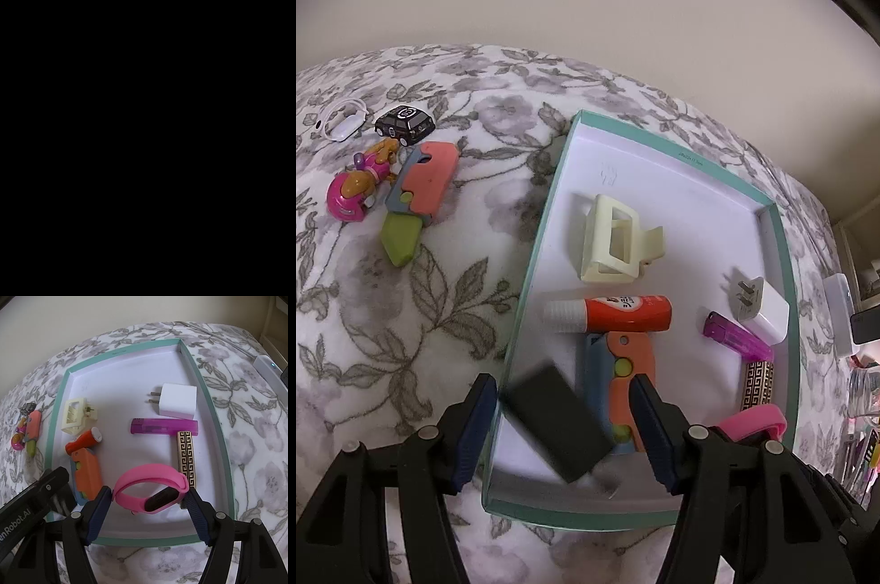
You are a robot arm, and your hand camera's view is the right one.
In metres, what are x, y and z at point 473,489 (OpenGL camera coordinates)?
(-0.064, -0.114, -0.119)

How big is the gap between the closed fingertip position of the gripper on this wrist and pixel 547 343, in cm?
3.5

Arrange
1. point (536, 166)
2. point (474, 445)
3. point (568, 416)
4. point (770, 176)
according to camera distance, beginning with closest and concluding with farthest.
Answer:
point (474, 445) < point (568, 416) < point (536, 166) < point (770, 176)

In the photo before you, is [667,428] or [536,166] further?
[536,166]

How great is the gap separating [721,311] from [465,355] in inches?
7.42

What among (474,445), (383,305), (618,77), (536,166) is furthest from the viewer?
(618,77)

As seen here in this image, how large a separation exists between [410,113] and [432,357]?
8.26 inches

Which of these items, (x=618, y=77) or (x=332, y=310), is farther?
(x=618, y=77)

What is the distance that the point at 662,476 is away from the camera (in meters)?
0.070

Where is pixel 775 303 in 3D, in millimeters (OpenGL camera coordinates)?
(157, -7, -191)

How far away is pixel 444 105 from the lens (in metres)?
0.210

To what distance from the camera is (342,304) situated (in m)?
0.130

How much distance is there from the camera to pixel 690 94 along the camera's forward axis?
325 mm

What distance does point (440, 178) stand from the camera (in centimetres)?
16.2

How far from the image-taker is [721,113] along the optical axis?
340mm

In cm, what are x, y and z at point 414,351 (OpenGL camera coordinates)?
(-10.2, -3.4, -13.7)

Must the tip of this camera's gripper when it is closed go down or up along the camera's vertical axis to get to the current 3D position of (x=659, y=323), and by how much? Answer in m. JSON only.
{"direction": "up", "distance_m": 0.025}

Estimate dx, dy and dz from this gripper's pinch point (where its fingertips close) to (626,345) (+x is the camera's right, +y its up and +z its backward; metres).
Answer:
(0.034, 0.013, -0.022)

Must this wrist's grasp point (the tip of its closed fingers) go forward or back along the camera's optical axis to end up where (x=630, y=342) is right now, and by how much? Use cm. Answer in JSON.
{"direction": "forward", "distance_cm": 2.2}

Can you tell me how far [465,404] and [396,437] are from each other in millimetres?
90

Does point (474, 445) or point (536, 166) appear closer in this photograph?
point (474, 445)

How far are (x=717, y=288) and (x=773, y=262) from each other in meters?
0.095

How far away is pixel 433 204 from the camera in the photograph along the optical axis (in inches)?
6.13

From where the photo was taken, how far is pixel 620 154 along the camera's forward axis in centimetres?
23.2

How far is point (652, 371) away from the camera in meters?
0.148

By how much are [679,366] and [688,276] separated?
0.069 metres

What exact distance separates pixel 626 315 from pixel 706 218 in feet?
0.483
